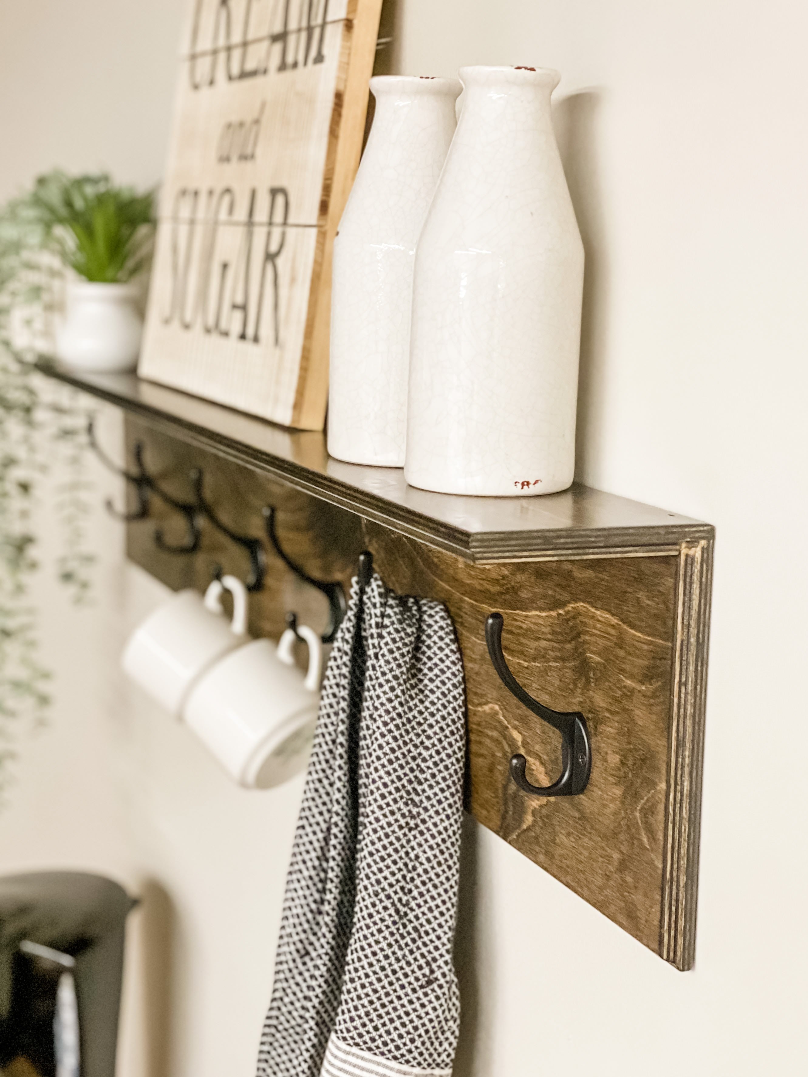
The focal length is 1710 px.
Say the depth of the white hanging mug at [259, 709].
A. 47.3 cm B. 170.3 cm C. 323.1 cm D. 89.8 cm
D
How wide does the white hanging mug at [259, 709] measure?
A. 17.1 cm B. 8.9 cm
B
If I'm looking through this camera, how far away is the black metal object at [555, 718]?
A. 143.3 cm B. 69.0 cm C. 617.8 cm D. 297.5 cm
B
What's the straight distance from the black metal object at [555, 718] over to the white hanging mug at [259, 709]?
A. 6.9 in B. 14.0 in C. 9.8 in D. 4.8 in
C
